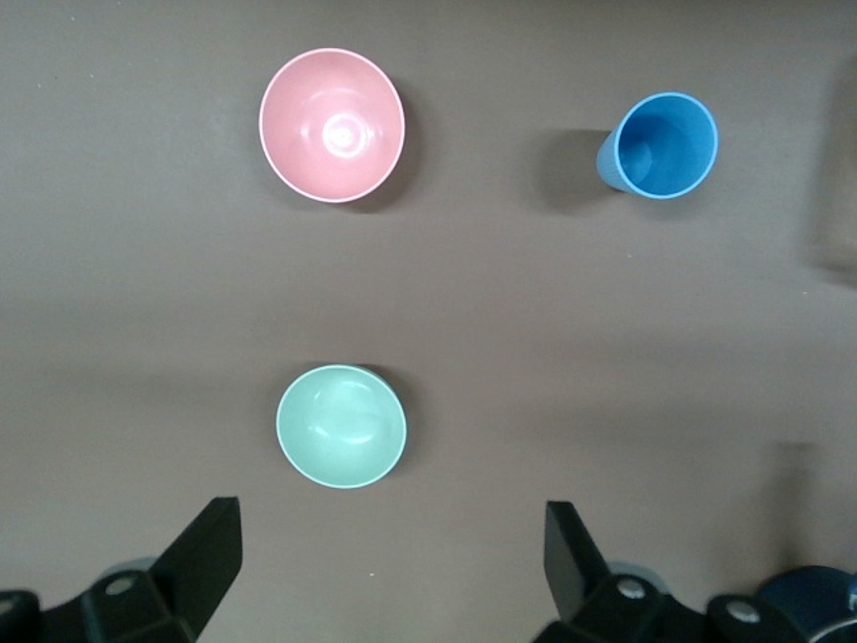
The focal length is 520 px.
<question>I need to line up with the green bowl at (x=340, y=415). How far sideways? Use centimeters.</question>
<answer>Left by 9 cm</answer>
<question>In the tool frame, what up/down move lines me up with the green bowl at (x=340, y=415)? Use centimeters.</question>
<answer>Down by 9 cm</answer>
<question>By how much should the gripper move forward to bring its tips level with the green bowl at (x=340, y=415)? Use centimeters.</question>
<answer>41 cm</answer>
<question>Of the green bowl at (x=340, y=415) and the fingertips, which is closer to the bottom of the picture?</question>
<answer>The fingertips</answer>
